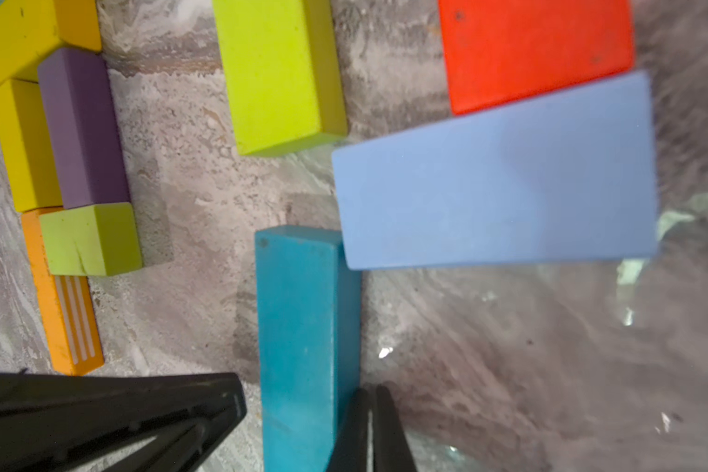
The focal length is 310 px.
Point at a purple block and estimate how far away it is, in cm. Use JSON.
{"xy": [74, 81], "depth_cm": 13.0}
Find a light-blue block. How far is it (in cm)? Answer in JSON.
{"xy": [526, 182], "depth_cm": 5.8}
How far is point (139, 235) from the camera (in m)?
0.148
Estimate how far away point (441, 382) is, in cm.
8.8
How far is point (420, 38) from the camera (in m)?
0.078
